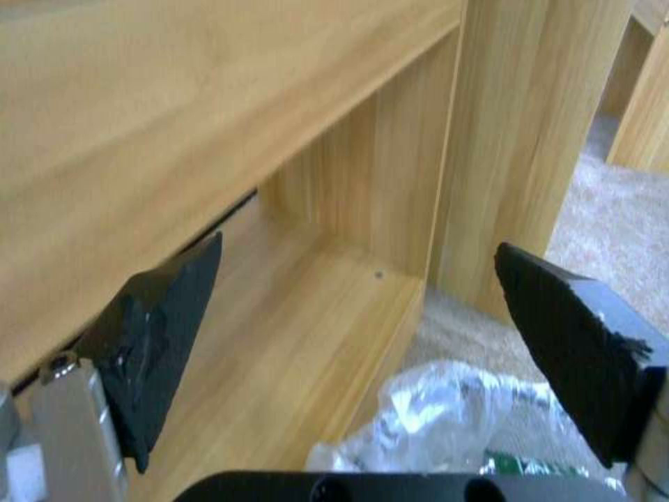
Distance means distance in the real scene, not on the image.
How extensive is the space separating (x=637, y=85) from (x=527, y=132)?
70.8cm

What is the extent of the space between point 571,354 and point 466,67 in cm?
49.4

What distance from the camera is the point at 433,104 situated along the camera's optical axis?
0.46m

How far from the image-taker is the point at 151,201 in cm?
13.9

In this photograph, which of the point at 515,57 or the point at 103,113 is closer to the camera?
the point at 103,113

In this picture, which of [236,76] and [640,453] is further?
[236,76]

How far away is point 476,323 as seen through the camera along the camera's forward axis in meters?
0.66

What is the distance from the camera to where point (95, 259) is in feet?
0.41

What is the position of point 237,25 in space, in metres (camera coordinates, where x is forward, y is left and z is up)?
(0.156, 0.043, 0.077)

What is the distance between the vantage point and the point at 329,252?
61.7 centimetres

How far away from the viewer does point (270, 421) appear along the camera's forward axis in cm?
41.8

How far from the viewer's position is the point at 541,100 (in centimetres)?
47.1

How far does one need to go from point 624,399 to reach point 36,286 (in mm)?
168

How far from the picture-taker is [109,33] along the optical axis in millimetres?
115

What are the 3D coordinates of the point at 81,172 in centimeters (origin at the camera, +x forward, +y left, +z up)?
(11.6, 8.6, 1.9)

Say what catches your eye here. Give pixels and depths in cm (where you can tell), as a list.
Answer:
- low shelf (300, 334): 50.3 cm
- translucent bag (446, 415)

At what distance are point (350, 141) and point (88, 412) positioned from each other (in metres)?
0.53

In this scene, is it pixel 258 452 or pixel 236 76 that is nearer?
pixel 236 76
